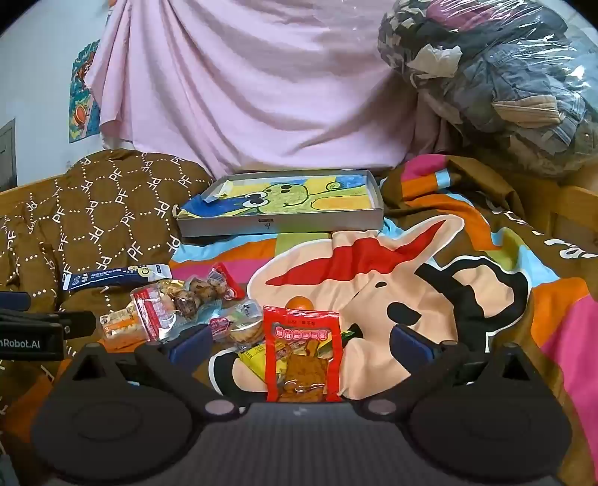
- the cartoon blanket @ <410, 284> depth (from camera): 31.0 centimeters
- shallow box in frame: yes
